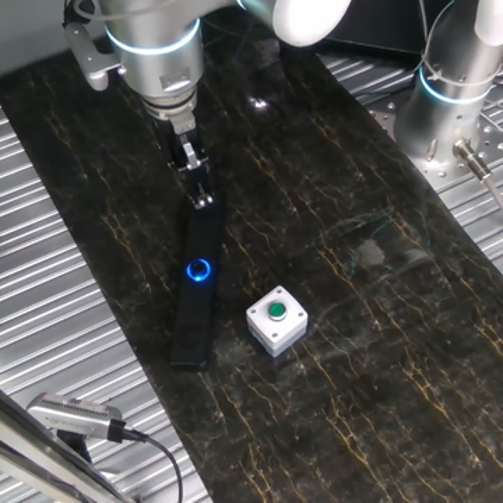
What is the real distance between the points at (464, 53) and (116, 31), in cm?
55.5
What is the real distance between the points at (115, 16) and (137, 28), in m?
0.024
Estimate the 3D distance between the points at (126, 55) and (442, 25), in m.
0.527
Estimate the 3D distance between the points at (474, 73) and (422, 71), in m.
0.100
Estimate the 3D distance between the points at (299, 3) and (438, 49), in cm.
47.3
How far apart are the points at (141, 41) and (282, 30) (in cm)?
15.2
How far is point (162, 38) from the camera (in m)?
0.672
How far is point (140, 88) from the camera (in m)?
0.740
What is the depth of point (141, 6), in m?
0.631
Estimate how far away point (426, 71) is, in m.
1.075
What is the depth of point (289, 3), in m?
0.611
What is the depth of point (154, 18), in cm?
64.7
